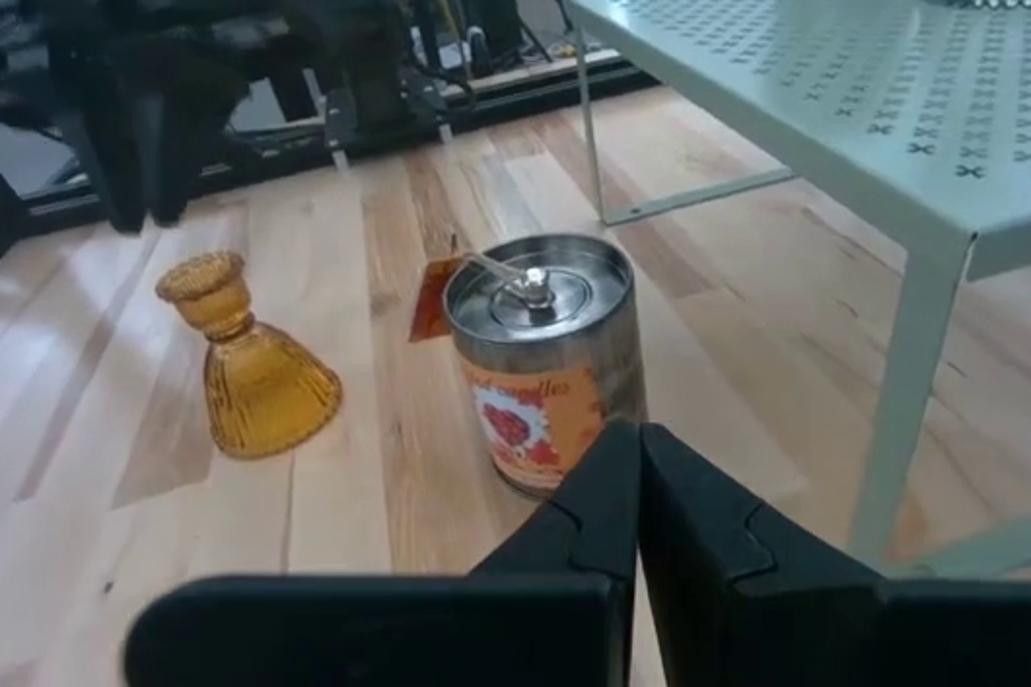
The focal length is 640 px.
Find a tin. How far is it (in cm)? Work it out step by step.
Pixel: (543, 325)
Edges: (469, 386), (636, 334)
Apparent size = √((636 − 469)² + (386 − 334)²) = 175 px
Physical size ≈ 6.7 cm
Depth = focal length × physical size ÷ apparent size = 640 × 6.7 ÷ 175 = 24.5 cm
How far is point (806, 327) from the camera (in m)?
0.341
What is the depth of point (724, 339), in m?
0.342
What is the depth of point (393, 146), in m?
0.642
